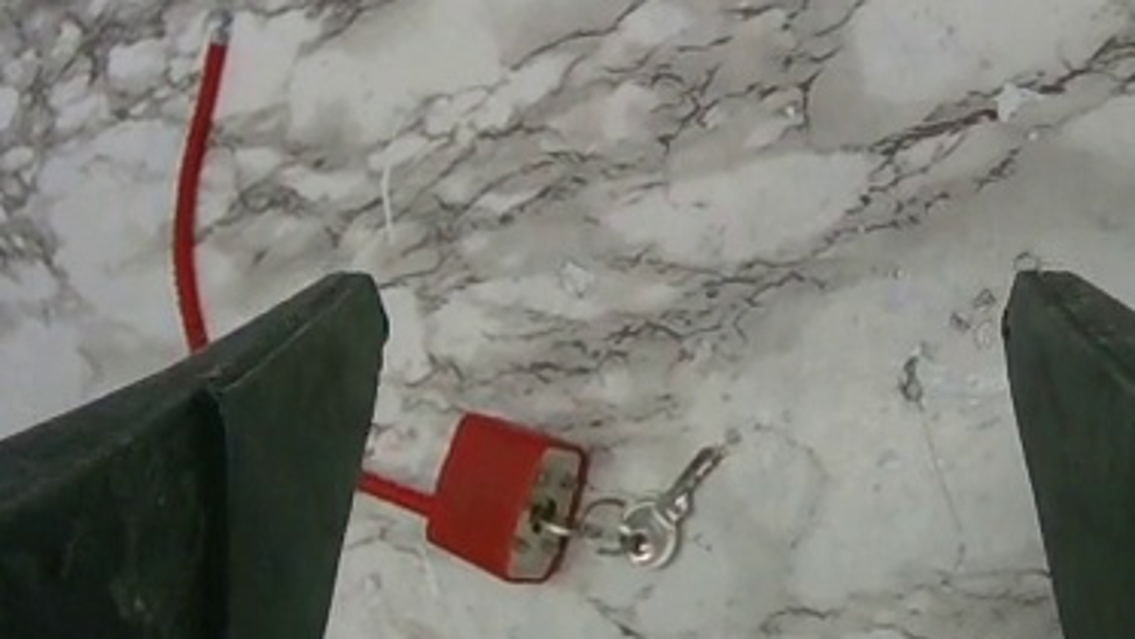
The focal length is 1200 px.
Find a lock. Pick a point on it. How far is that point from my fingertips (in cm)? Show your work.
Where the fingertips would meet: pixel (693, 295), depth: about 14.9 cm
Lock: pixel (509, 485), depth: about 28.0 cm
Ahead = object depth - fingertip depth = 28.0 - 14.9 = 13.1 cm
Right of the fingertips: about -4.9 cm
Down from the fingertips: about 6.1 cm
Total distance = sqrt(ahead^2 + right^2 + down^2) = sqrt(13.1^2 + (-4.9)^2 + 6.1^2) = 15.3 cm
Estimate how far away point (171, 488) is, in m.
0.092
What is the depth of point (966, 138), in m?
0.270
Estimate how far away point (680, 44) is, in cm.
32.0
